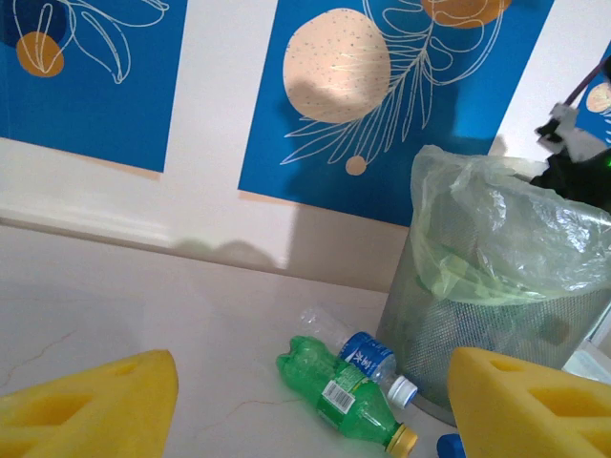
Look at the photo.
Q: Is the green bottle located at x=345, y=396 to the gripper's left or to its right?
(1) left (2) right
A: (2)
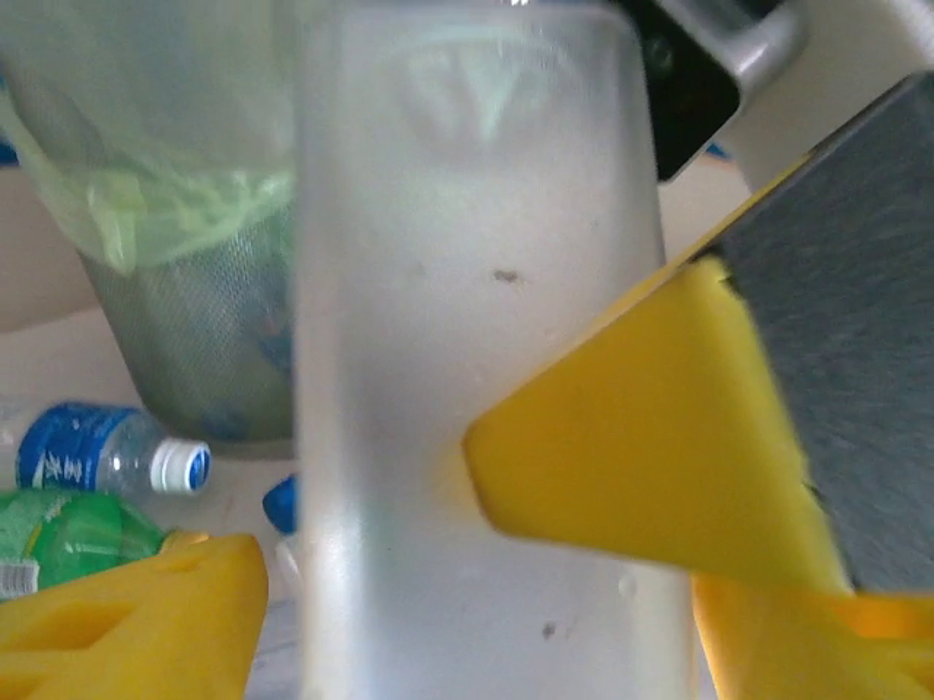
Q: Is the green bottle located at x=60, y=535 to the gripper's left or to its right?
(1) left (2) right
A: (1)
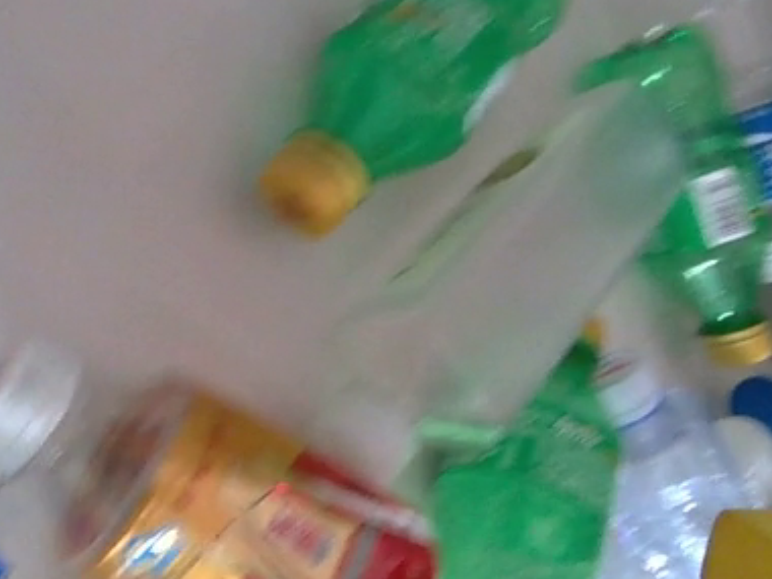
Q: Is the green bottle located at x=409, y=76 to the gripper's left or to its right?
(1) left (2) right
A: (2)
